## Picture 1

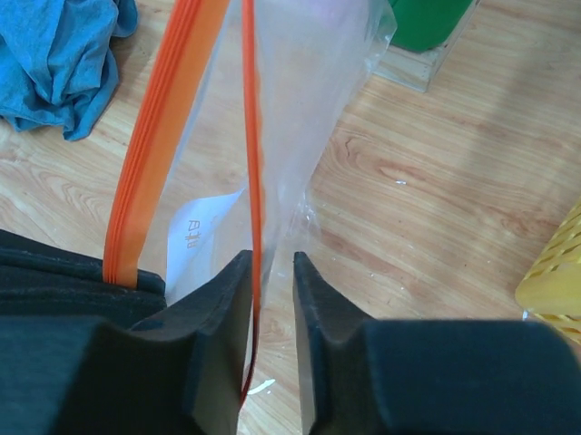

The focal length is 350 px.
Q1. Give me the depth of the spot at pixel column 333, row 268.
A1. Roughly 34.5 cm

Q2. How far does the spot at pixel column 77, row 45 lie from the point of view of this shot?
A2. Roughly 39.3 cm

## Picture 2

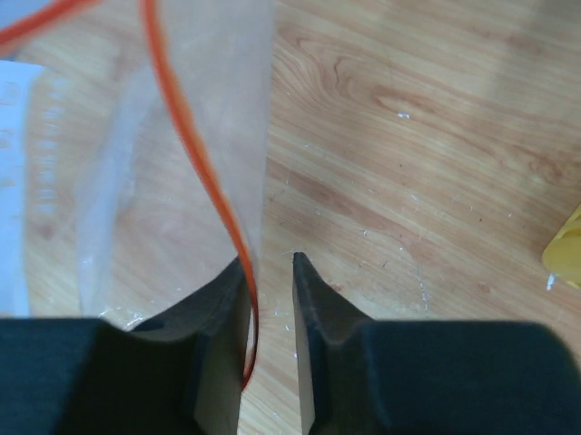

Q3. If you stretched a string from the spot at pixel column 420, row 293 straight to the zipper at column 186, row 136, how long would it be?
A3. Roughly 23.2 cm

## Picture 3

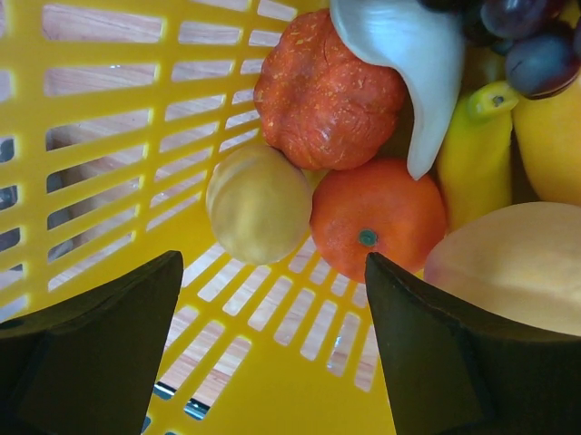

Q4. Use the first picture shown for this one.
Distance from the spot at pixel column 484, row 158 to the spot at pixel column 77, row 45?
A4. Roughly 45.5 cm

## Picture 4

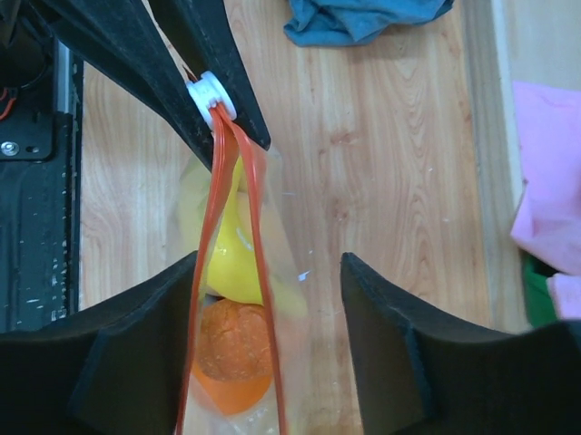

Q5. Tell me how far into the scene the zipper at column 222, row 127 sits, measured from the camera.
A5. Roughly 10.7 cm

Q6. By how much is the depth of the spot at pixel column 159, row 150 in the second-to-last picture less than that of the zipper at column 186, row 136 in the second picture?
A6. 15.8 cm

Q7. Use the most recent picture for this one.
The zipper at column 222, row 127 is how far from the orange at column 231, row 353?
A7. Roughly 14.9 cm

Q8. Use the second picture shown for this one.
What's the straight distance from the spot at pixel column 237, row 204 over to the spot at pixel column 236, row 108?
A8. Roughly 8.4 cm

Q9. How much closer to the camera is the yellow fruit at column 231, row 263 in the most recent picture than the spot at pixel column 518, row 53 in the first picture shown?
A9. 18.8 cm

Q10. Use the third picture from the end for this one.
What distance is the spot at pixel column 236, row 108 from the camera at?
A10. Roughly 30.5 cm

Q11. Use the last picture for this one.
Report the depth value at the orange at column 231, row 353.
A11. Roughly 20.8 cm

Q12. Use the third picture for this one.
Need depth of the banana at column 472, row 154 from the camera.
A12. Roughly 15.9 cm

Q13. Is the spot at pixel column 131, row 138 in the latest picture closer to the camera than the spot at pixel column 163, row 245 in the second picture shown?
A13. No

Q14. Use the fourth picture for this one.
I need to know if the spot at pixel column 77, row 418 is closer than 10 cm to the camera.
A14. Yes

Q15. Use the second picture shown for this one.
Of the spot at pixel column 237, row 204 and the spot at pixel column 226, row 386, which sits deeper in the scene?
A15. The spot at pixel column 237, row 204

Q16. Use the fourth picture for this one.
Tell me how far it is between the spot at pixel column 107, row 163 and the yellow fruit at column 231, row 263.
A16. Roughly 25.4 cm

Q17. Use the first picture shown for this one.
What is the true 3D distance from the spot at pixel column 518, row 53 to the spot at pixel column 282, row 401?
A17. Roughly 42.7 cm

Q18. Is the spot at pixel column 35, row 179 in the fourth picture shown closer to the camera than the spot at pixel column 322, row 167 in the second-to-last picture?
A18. No

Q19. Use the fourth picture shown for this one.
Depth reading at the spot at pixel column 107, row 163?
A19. Roughly 36.6 cm

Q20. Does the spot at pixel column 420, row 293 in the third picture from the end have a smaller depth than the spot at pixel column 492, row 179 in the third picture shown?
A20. No

